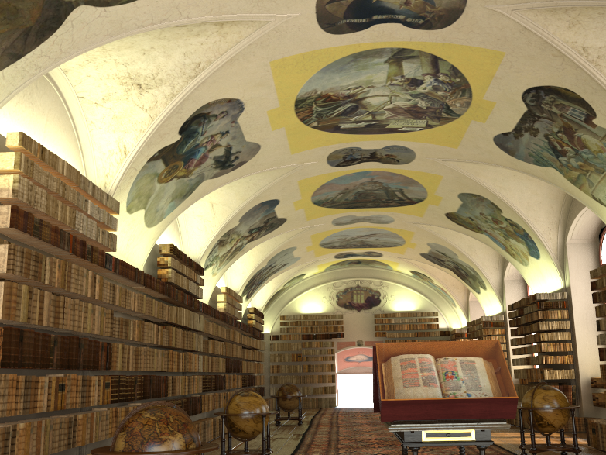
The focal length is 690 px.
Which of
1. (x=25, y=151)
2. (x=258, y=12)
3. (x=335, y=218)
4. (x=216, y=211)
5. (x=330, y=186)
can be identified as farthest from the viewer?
(x=335, y=218)

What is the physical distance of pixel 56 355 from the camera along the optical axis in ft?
31.9

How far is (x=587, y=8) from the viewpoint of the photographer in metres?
10.3

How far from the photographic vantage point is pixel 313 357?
119ft

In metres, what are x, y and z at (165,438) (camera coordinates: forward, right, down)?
(6.70, -1.34, 2.05)

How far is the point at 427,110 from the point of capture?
1536cm

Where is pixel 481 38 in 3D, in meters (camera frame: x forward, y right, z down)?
(11.88, 3.11, -3.29)

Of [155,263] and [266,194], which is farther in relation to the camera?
[266,194]

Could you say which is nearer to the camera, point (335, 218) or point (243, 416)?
point (243, 416)

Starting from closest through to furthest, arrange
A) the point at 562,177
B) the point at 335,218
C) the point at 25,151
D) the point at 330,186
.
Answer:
the point at 25,151, the point at 562,177, the point at 330,186, the point at 335,218

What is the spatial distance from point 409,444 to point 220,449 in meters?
10.9

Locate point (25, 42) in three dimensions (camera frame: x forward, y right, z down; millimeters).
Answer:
(8336, -3349, -2237)

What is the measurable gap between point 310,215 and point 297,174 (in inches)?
204

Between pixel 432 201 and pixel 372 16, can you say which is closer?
pixel 372 16

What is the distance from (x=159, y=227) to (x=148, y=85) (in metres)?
4.82

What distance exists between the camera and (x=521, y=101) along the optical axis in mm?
13758

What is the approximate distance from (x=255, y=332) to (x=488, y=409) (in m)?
26.2

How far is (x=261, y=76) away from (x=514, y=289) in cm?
1804

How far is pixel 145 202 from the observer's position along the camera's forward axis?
1446 centimetres

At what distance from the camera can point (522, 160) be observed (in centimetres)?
1639

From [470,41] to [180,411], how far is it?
8.24 m

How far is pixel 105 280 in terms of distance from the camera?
11.8 metres

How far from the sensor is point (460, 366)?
6615 millimetres
